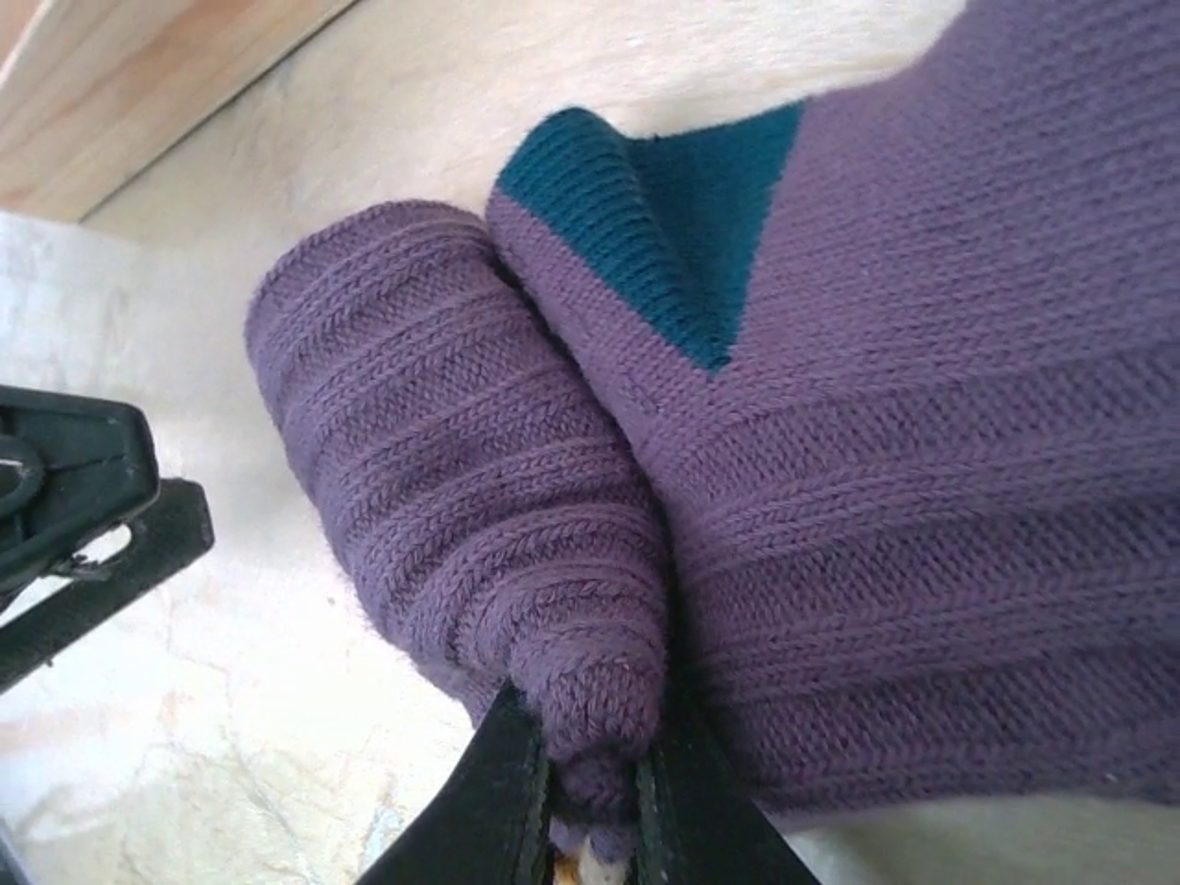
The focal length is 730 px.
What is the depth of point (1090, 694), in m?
0.07
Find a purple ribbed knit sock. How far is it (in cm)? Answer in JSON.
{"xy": [482, 480], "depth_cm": 8.7}
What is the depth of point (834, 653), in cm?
7.5
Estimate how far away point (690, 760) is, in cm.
6.4
